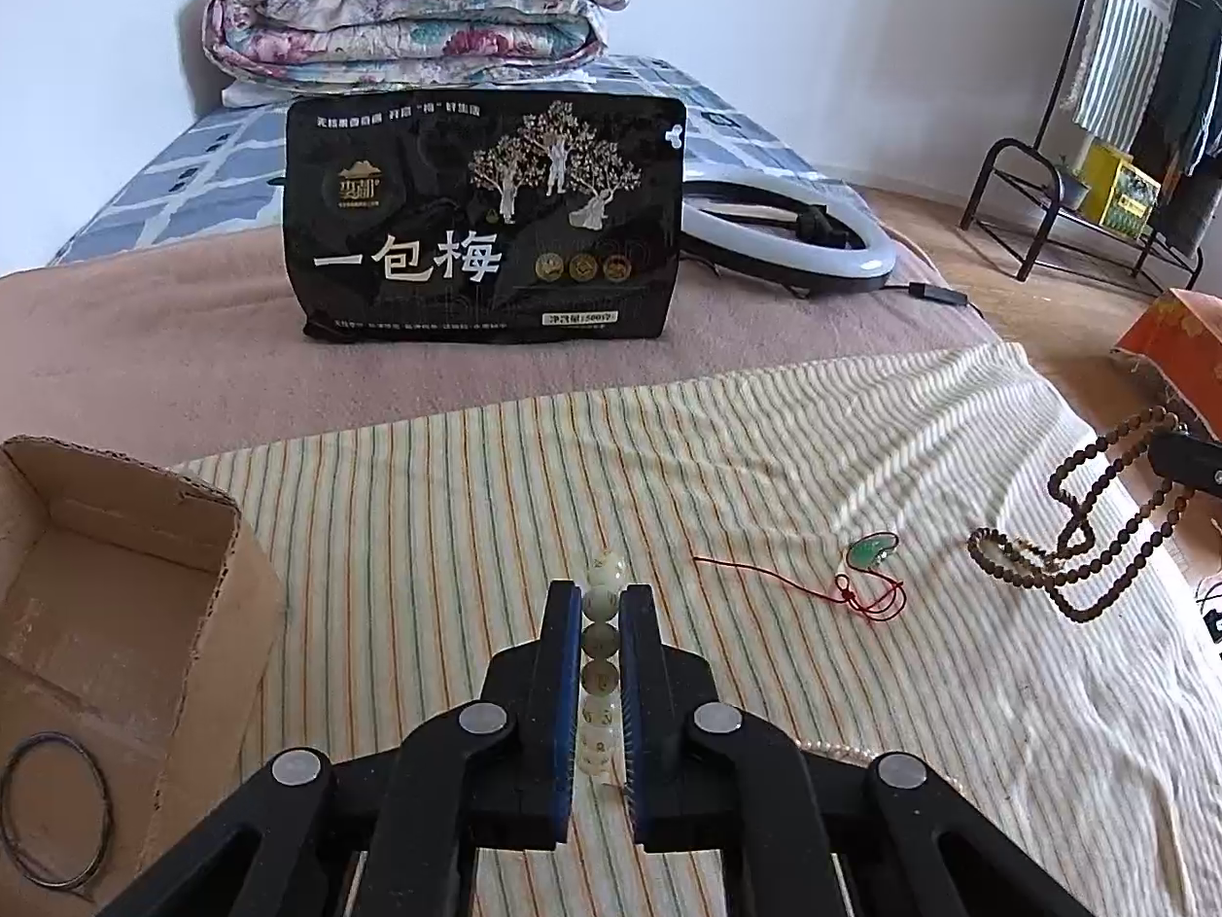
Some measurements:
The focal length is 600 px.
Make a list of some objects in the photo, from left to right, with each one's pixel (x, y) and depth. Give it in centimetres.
black food bag: [471, 215]; 32.5 cm
white ring light: [879, 255]; 46.2 cm

